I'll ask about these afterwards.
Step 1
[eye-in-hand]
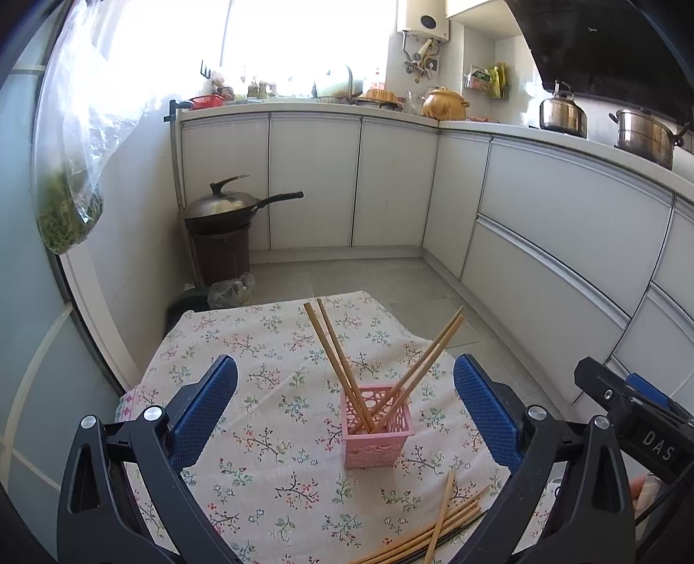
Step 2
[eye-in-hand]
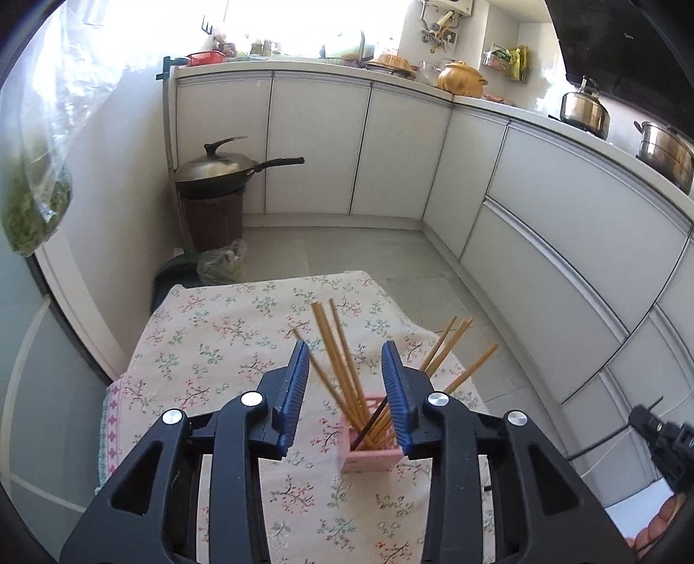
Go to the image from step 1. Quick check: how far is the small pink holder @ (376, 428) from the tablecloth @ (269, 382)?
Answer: The distance from the small pink holder @ (376, 428) to the tablecloth @ (269, 382) is 0.201 metres.
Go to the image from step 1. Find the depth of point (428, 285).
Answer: The estimated depth of point (428, 285) from the camera is 1.264 metres.
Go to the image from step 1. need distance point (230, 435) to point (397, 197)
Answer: The distance of point (230, 435) from point (397, 197) is about 1.229 metres.
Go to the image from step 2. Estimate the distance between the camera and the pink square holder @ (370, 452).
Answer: The camera depth at the pink square holder @ (370, 452) is 0.229 metres.
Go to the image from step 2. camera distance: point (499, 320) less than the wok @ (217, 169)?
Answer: no
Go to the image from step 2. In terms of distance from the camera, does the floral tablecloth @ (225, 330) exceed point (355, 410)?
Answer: yes
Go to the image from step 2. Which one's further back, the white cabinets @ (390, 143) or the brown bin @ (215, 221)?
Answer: Given the white cabinets @ (390, 143) and the brown bin @ (215, 221), the farther one from the lens is the white cabinets.
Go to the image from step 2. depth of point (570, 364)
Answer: Seen from the camera, point (570, 364) lies at a depth of 0.545 metres.
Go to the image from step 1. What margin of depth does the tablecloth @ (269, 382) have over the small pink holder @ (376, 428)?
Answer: How much farther the tablecloth @ (269, 382) is than the small pink holder @ (376, 428) from the camera: 0.118 metres.
